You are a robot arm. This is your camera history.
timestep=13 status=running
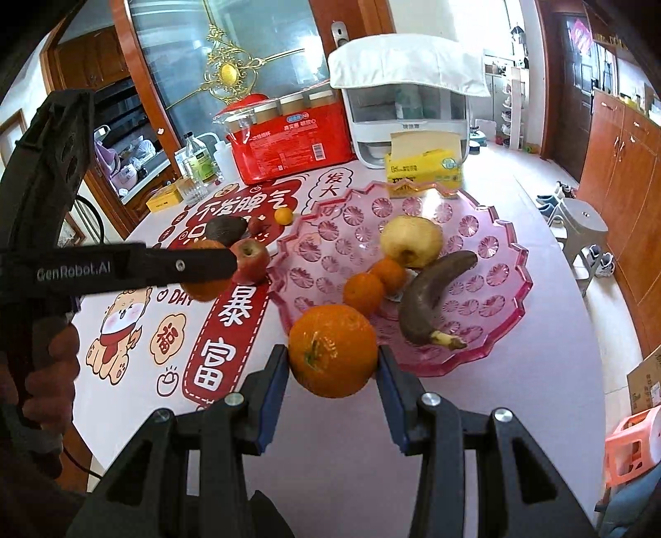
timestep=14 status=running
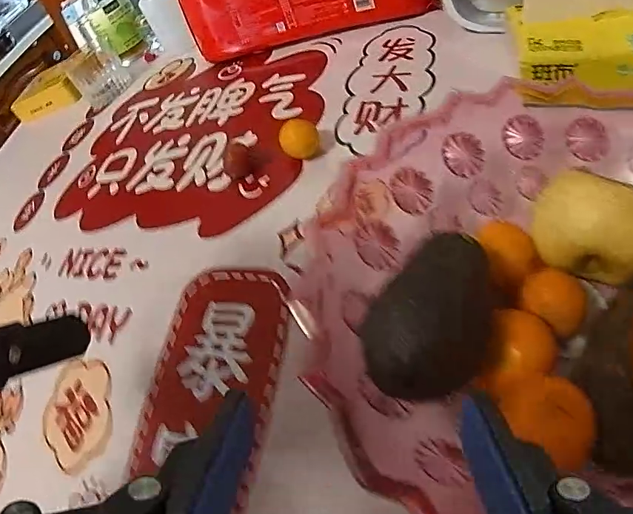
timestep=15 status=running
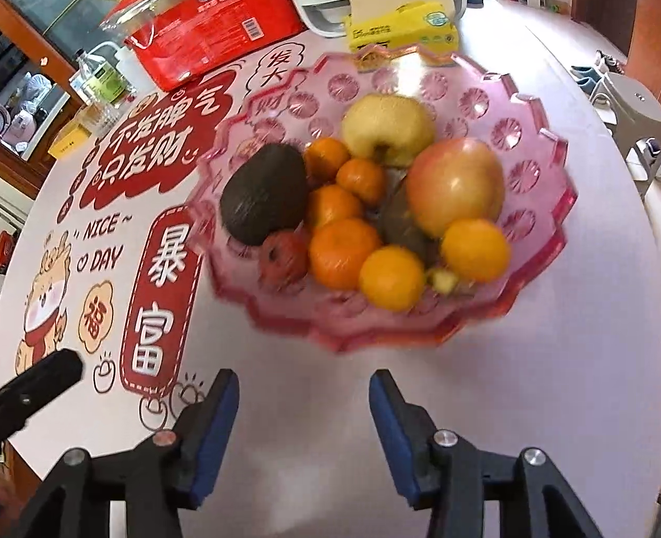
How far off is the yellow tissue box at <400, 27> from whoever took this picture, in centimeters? Looks like 28.6 centimetres.
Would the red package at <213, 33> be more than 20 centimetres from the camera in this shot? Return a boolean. True
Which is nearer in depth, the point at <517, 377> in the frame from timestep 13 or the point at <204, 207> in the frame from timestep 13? The point at <517, 377> in the frame from timestep 13 is closer.
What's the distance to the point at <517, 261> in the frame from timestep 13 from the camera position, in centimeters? I'd estimate 20.4 centimetres.
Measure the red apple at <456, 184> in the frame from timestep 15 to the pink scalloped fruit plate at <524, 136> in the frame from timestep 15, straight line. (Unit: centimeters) About 9.6 centimetres apart.
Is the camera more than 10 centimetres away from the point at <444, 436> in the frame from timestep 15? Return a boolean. False
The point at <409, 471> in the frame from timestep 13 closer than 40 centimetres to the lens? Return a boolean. True
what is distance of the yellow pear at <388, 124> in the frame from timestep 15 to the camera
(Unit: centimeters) 21.1 centimetres.
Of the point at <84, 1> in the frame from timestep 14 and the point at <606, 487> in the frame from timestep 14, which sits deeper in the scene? Probably the point at <84, 1> in the frame from timestep 14.
